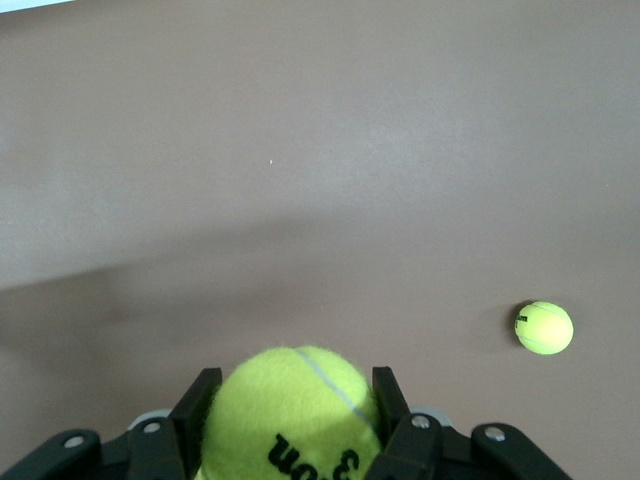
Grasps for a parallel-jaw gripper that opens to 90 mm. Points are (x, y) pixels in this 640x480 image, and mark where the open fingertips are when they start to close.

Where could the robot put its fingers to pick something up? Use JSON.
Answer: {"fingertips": [[521, 353], [559, 298]]}

